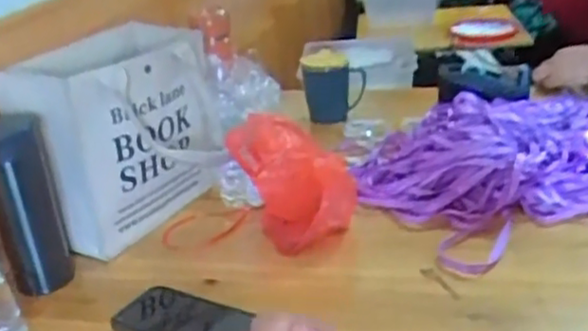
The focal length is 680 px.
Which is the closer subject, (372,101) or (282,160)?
(282,160)

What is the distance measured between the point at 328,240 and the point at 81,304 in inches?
11.40

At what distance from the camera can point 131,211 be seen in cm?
85.7

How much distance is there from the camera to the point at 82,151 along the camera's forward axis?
0.788 metres

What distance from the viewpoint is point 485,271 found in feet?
2.384

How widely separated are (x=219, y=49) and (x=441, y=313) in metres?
0.635

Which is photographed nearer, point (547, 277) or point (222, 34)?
point (547, 277)

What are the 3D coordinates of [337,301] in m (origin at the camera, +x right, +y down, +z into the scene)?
(0.044, 0.138, 0.690)

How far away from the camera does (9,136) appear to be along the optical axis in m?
0.728

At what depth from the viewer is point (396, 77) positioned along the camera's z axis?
7.072ft

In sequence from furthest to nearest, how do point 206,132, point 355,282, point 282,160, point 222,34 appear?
1. point 222,34
2. point 206,132
3. point 282,160
4. point 355,282

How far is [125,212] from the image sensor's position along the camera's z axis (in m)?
0.850

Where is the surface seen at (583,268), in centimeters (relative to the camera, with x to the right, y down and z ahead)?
(31.0, 11.0, 72.5)

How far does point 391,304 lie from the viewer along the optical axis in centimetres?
69.1

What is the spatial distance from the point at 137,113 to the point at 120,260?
17.7cm

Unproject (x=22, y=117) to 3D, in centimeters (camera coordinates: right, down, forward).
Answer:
(-31.6, -5.6, 79.4)

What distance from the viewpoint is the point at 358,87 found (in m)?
1.154

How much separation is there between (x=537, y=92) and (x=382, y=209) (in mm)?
529

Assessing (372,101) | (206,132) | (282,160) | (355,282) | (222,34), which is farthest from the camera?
(372,101)

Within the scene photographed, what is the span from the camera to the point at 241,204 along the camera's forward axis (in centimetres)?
91.8

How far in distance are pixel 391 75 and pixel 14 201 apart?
5.190 ft

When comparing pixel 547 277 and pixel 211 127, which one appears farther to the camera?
pixel 211 127

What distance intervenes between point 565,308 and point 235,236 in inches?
15.12
